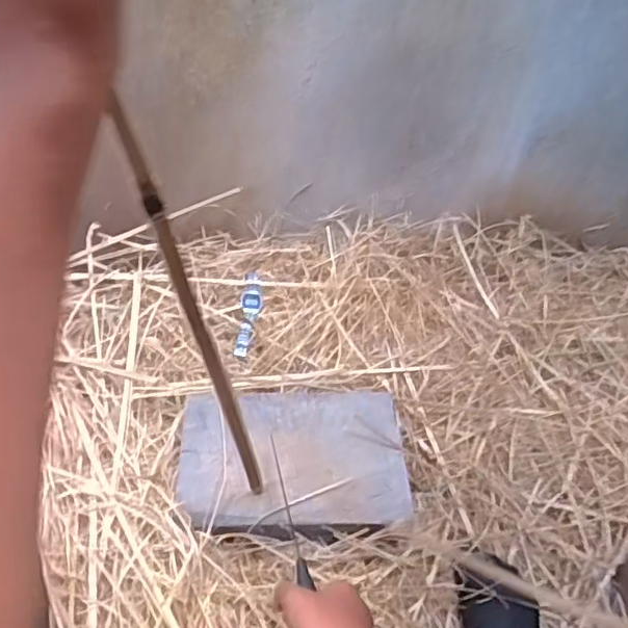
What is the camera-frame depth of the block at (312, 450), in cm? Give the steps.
Opposite edges: (176, 469), (407, 469)
True size across the line of sight ≈ 28.5 cm
Apparent size = 407 - 176 = 231 px
Focal length ≈ 620 px
Distance = focal length * true size / apparent size = 620 * 28.5 / 231 = 76.5 cm
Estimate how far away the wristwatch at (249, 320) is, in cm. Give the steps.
Opposite edges: (255, 273), (244, 359)
True size across the line of sight ≈ 13.3 cm
Apparent size = sqrt((255 - 244)^2 + (359 - 273)^2) = 87 px
Distance = focal length * true size / apparent size = 620 * 13.3 / 87 = 94.8 cm
